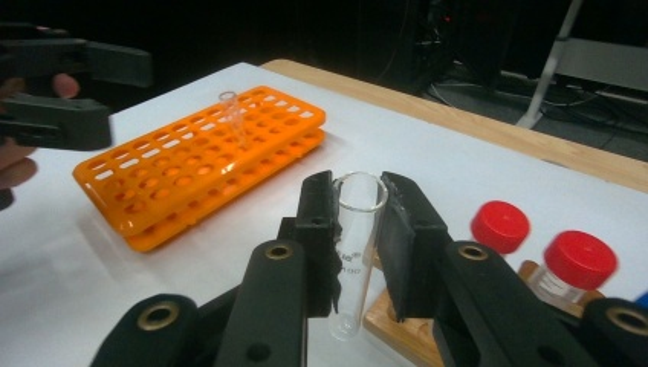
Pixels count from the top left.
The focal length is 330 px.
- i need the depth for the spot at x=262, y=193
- From the lens, the spot at x=262, y=193 is about 351 millimeters away.
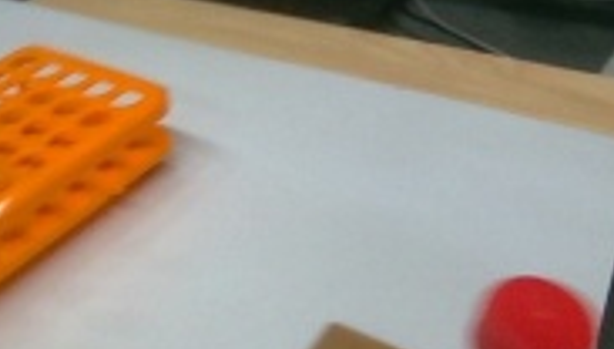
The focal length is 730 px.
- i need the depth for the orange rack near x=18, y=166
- From the lens, the orange rack near x=18, y=166 is about 336 millimeters away.
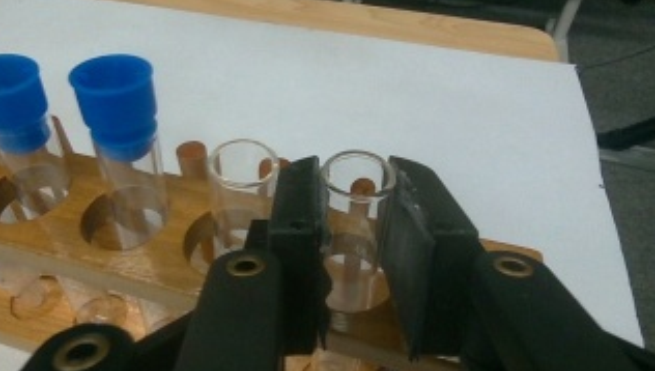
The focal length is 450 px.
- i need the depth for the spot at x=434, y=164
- From the lens, the spot at x=434, y=164 is about 255 millimeters away.
